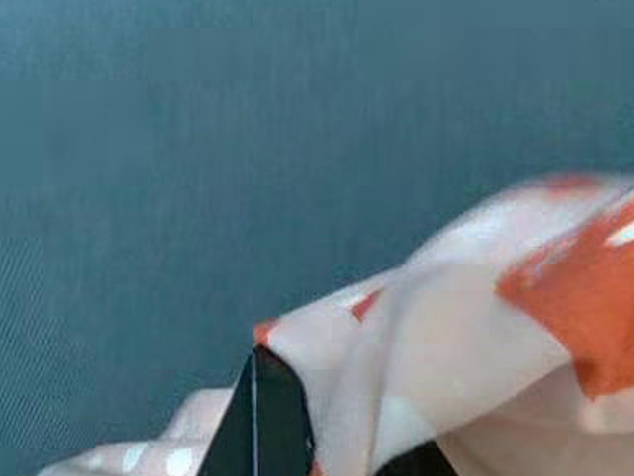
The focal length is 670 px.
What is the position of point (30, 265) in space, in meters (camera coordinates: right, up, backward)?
(-0.078, -0.007, -0.175)

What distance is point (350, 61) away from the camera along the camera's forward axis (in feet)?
0.62

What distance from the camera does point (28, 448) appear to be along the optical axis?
0.618 feet

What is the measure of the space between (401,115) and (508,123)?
1.38 inches

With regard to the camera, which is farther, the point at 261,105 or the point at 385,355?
the point at 261,105

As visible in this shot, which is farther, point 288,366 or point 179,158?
point 179,158

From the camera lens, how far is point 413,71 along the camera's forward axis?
0.20m

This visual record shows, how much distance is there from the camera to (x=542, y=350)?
0.07 metres

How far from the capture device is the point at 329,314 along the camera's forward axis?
8.6 centimetres

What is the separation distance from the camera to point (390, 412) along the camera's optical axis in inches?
2.79

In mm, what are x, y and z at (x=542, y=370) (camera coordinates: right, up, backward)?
(23, -14, -71)

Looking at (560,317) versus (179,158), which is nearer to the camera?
(560,317)

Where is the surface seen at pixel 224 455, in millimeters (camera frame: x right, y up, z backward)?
(-11, -25, -74)

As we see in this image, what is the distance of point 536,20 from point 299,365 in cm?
15.8

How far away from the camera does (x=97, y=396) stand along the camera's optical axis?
0.19 meters

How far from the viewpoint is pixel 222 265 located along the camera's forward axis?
191mm

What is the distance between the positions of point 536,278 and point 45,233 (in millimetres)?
140

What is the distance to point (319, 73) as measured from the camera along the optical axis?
18.7 cm

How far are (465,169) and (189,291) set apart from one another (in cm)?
9.1

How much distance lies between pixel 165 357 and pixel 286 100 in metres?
0.08
